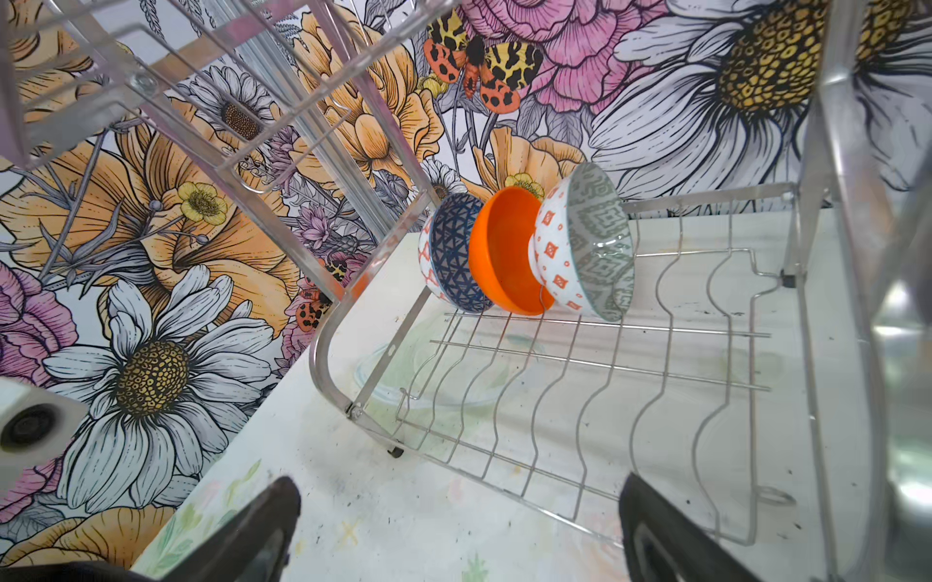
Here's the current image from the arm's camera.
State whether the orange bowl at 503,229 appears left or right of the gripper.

right

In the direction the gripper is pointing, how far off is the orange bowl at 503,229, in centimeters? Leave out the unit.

24.3

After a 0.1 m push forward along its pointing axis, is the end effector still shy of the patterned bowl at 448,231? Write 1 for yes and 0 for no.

1

